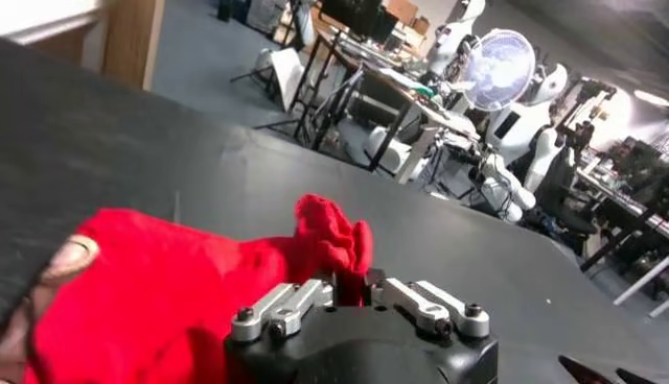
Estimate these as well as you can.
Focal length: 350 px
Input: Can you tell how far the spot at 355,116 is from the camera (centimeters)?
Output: 409.2
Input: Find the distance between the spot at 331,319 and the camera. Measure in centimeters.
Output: 17.2
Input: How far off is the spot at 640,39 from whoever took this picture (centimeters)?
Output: 520.6
